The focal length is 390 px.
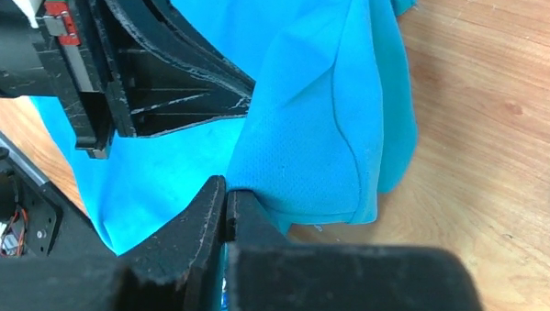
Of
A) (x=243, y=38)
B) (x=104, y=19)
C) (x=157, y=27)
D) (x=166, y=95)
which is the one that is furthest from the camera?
(x=243, y=38)

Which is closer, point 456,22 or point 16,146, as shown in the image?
point 456,22

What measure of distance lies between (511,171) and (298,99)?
5.58 inches

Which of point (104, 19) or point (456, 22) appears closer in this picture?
point (104, 19)

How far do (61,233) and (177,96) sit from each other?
0.326 m

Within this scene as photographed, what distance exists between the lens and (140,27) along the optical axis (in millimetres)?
160

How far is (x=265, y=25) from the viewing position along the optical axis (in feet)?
0.983

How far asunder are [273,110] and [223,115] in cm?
8.0

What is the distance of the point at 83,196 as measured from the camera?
376 millimetres

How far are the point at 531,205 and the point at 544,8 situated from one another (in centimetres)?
10.6

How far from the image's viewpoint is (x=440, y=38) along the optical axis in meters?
0.243

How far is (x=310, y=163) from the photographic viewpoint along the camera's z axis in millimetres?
148

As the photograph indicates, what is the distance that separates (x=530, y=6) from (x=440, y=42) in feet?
0.153

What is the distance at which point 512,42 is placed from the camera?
0.226m

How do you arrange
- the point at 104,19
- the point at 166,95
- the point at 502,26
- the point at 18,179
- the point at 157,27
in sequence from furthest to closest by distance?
the point at 18,179, the point at 502,26, the point at 166,95, the point at 157,27, the point at 104,19

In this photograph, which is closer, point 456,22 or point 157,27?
point 157,27

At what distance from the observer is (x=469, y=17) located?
23.5 cm

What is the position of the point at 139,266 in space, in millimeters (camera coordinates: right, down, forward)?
(-24, 19, 67)

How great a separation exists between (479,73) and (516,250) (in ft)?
0.333

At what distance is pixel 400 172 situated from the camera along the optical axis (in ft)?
0.795

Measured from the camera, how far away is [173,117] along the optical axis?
22.5cm

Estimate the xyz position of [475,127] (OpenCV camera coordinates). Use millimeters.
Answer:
(116, -16, 237)

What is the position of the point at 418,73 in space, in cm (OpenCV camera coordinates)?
(8.9, -5.1, 25.0)
